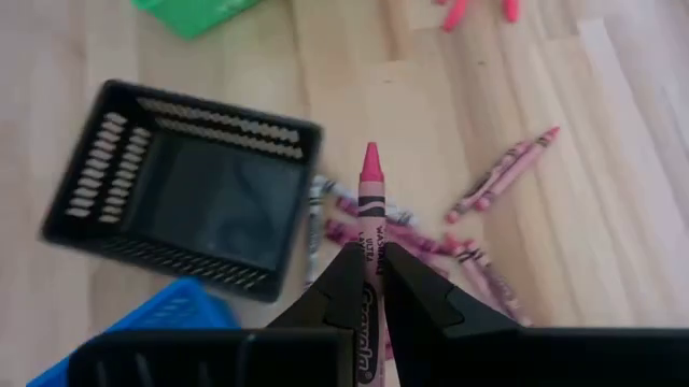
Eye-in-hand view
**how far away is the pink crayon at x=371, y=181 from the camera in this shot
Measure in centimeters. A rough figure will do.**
10

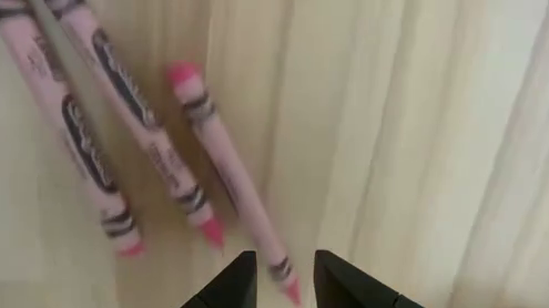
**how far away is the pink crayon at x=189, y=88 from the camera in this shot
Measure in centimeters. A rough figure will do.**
10

